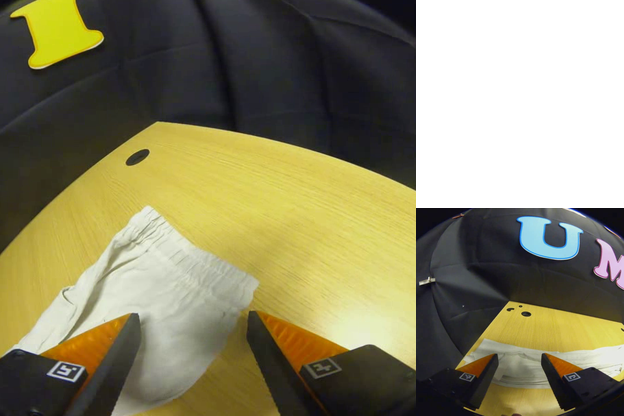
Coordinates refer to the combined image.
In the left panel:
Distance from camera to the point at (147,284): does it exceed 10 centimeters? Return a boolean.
true

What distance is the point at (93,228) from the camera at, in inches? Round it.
11 inches

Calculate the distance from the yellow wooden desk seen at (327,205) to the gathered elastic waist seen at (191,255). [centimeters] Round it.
15 centimeters

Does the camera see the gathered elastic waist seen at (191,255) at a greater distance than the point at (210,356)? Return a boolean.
true

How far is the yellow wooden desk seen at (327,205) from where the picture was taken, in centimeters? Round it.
20 centimeters

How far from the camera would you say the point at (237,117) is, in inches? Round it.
22 inches

